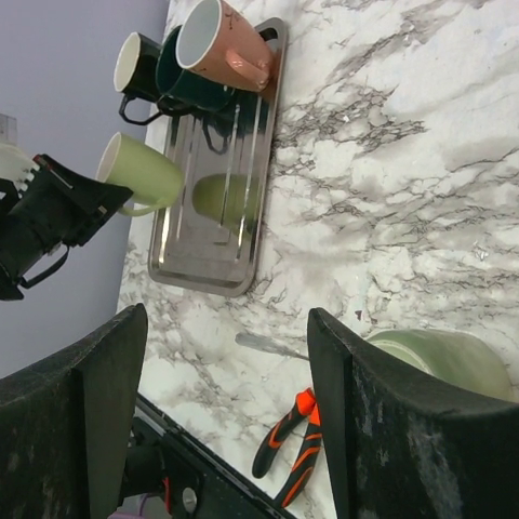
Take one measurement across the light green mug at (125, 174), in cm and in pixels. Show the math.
True size ~ 11.2 cm
Endpoints: (100, 162), (174, 199)
Size in the image = sqrt((174 - 100)**2 + (199 - 162)**2) = 83 px
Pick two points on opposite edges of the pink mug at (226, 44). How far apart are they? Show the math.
True size ~ 11.5 cm
Endpoints: (183, 25), (272, 64)
Size in the image = sqrt((272 - 183)**2 + (64 - 25)**2) = 97 px
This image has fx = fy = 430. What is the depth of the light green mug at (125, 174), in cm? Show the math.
Depth = focal length * true size / size in the image = 430 * 11.2 / 83 = 58.0 cm
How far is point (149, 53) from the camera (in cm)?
57.8
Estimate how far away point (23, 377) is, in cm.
8.7
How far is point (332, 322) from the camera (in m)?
0.125
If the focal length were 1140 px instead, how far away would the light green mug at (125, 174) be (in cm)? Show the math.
Depth = focal length * true size / size in the image = 1140 * 11.2 / 83 = 153.8 cm
